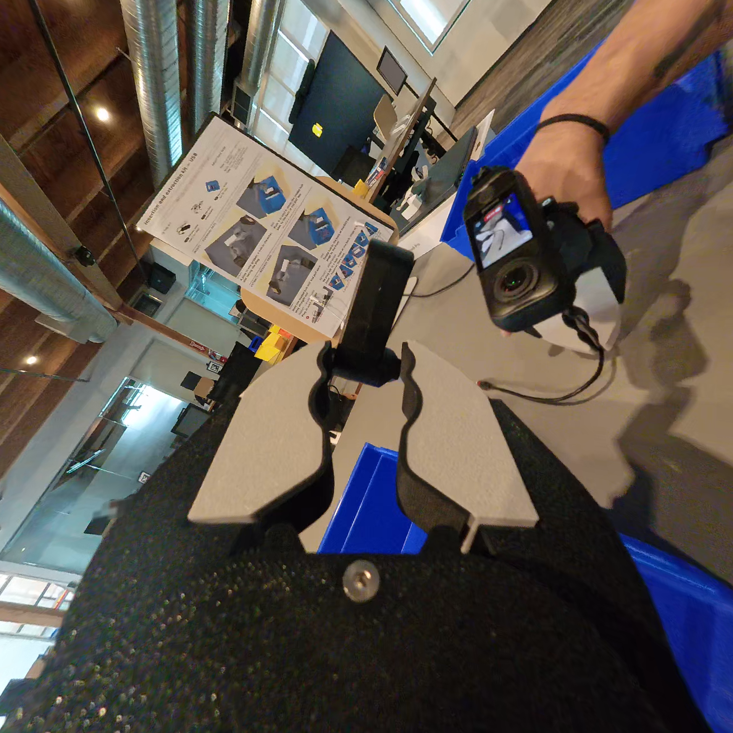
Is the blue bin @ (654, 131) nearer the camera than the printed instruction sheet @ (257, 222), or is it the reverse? blue bin
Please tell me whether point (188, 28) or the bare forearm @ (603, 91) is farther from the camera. point (188, 28)
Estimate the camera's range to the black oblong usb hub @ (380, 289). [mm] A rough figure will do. 124
